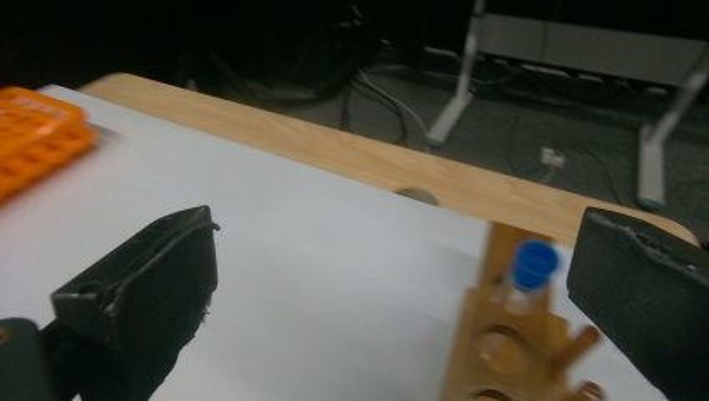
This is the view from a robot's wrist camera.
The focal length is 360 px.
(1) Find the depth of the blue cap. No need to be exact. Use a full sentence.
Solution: The blue cap has a depth from the camera of 143 millimetres.
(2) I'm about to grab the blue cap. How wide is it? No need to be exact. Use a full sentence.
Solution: The blue cap is roughly 16 millimetres across.
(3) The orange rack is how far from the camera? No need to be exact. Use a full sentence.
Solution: In this image, the depth of the orange rack is roughly 359 millimetres.
